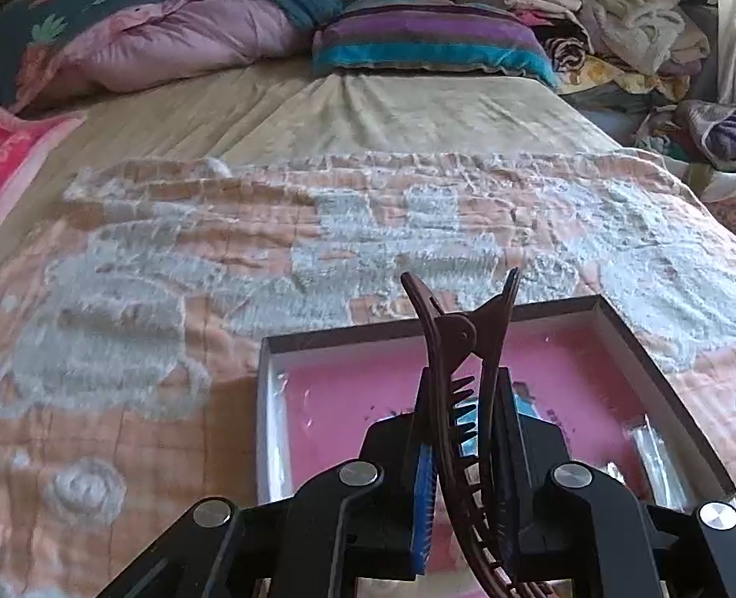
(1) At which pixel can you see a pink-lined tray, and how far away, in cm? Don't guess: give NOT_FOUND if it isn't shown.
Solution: column 650, row 376, 33.0 centimeters
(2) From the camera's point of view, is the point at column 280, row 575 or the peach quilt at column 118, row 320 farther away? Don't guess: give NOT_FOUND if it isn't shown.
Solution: peach quilt at column 118, row 320
